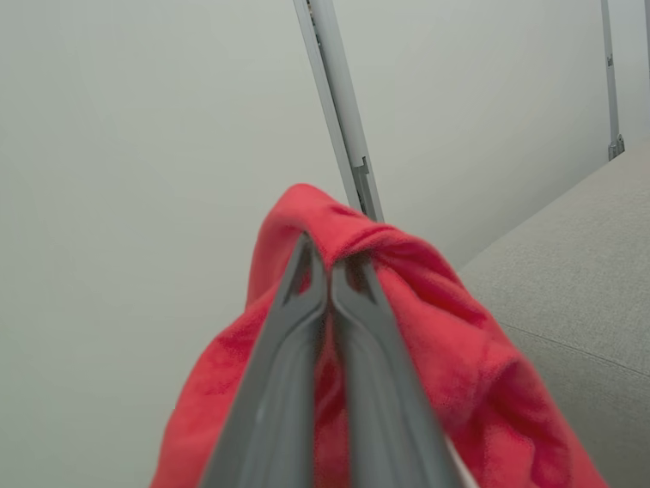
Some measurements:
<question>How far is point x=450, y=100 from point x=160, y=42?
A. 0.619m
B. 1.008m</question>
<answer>A</answer>
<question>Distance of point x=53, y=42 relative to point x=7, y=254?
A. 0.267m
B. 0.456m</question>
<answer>A</answer>
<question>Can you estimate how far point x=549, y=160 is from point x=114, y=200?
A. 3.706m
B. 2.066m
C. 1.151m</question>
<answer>C</answer>
